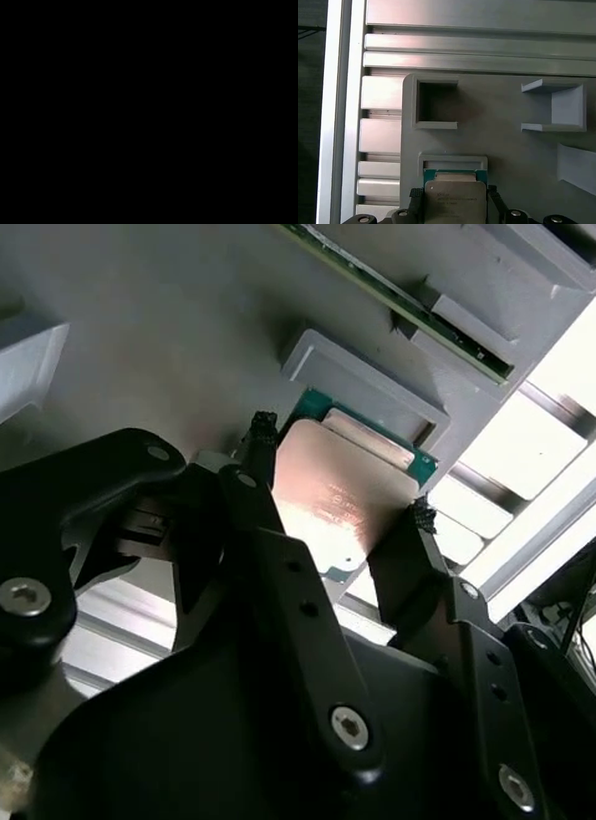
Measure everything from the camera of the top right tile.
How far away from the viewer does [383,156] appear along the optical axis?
0.661 feet

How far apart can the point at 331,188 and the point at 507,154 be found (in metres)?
0.17

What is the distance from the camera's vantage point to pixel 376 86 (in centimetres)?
20.0

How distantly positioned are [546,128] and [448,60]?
0.341 feet

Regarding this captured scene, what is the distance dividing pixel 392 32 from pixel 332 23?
5.7 centimetres

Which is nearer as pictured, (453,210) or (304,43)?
(453,210)

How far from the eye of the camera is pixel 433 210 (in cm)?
14.6

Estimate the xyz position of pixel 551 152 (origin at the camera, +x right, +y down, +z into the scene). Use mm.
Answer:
(95, 37, 196)

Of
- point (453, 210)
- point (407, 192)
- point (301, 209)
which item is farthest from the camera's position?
point (301, 209)

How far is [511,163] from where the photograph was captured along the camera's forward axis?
19.4 centimetres

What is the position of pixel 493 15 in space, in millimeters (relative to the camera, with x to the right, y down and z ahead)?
(44, -91, 203)

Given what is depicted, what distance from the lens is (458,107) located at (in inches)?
7.65

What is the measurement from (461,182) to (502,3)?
16.8 cm

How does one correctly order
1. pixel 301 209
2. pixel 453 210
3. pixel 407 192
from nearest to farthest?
pixel 453 210 → pixel 407 192 → pixel 301 209

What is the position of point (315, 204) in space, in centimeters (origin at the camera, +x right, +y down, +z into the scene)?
(-64.5, 45.1, 102.8)

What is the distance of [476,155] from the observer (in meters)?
0.19

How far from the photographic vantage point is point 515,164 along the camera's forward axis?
194 millimetres

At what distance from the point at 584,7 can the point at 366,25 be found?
0.21m

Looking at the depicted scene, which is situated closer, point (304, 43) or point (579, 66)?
point (579, 66)

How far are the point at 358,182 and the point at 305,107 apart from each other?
41.65 inches

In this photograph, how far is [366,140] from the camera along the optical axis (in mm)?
199

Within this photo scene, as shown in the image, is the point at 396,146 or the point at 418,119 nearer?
the point at 418,119

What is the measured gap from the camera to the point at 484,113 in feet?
0.64
